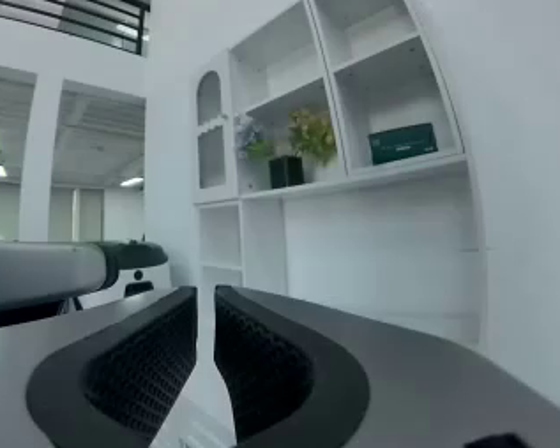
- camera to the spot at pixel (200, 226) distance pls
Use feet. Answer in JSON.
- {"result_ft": 3.7}
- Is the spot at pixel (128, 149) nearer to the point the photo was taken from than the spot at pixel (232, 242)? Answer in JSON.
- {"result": false}
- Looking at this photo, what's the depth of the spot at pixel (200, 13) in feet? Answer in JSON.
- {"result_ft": 4.8}
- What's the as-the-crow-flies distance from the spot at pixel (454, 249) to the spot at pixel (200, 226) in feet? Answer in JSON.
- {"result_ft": 3.0}
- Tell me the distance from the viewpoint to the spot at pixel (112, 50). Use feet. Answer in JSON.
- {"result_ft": 5.6}
